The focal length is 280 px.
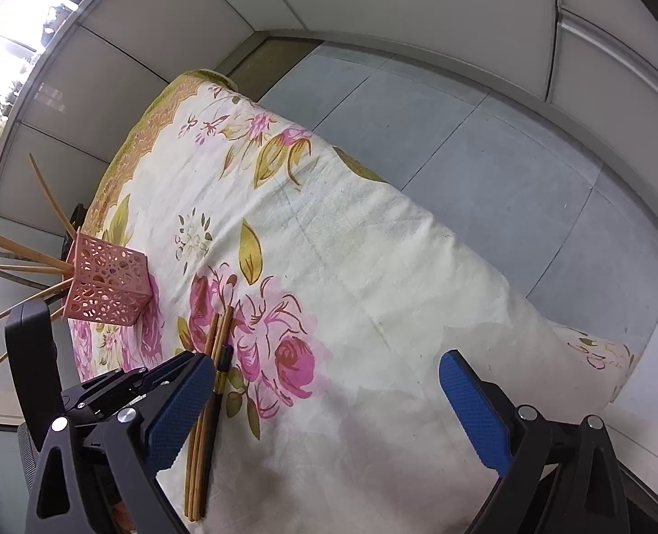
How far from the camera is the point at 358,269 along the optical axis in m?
0.16

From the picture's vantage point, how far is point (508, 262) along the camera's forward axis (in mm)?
395

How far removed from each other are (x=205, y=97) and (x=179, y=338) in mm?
333

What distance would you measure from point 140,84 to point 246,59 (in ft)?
1.55

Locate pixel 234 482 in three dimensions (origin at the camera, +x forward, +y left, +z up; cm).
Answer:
(17.0, 7.9, -17.6)

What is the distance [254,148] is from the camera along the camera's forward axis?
0.24 metres

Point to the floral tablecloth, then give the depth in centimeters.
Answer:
(378, 269), 15.8 centimeters

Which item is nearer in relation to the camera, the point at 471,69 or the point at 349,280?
the point at 349,280

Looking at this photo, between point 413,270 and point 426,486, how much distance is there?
126mm

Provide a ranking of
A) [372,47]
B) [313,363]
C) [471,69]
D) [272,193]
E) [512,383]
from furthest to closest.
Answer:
[372,47] > [471,69] > [272,193] > [313,363] > [512,383]

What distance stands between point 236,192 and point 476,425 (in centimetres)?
23.9

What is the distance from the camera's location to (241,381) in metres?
0.19

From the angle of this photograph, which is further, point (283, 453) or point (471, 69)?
point (471, 69)

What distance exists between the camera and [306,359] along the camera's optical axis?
0.548ft

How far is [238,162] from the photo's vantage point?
0.24 metres

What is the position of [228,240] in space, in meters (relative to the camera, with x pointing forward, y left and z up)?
(0.222, 0.083, 0.023)

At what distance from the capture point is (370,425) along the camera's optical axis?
13.9cm

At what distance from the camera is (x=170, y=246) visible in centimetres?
26.9
